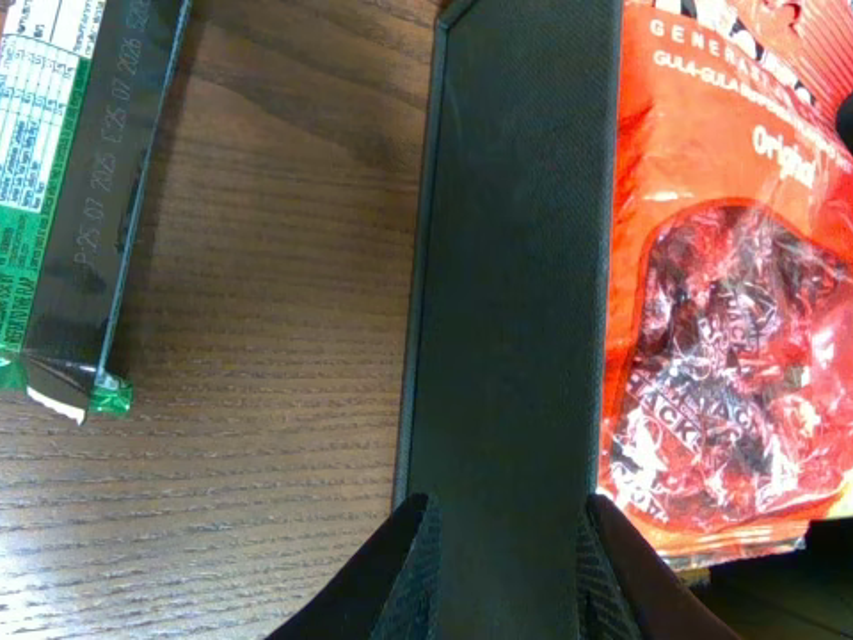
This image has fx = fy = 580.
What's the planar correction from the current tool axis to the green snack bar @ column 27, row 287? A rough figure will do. Left: 91 mm; up: 30 mm
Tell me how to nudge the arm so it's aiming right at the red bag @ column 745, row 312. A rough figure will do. Right: 55 mm; up: 17 mm
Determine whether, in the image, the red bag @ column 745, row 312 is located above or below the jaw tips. Above
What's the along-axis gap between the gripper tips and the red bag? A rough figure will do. 48 mm
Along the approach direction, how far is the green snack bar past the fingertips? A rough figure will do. 31 mm
